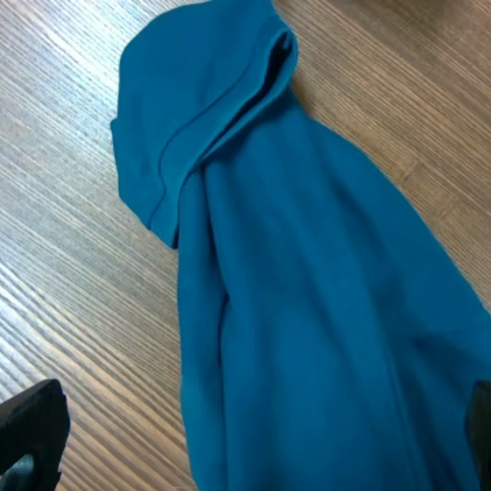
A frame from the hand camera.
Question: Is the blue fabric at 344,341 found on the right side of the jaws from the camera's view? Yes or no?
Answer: yes

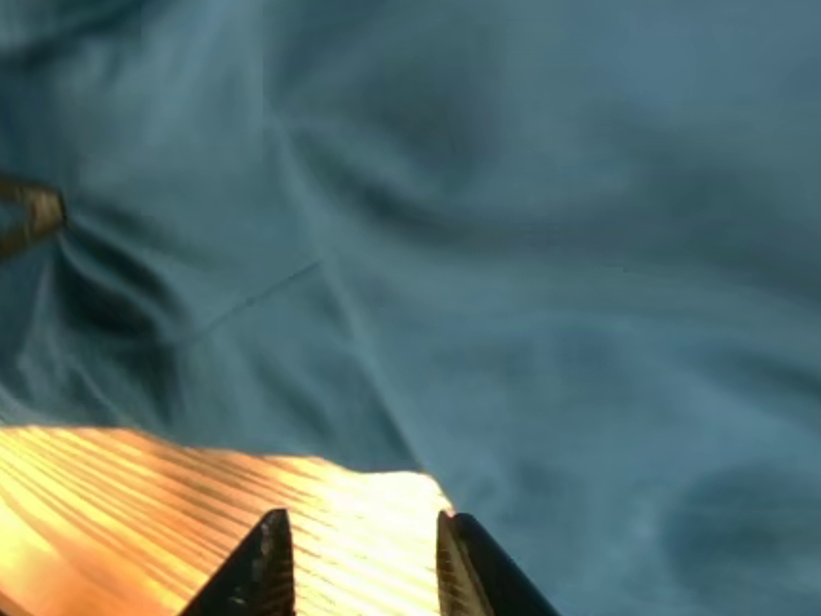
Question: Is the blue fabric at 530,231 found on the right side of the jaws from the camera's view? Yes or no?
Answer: yes

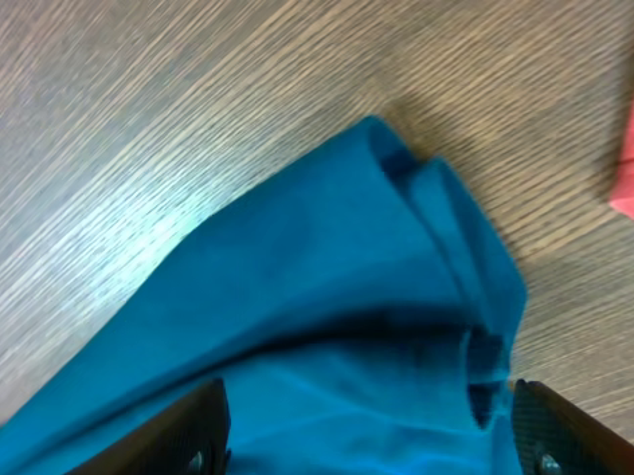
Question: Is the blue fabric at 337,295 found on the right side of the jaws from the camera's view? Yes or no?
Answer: no

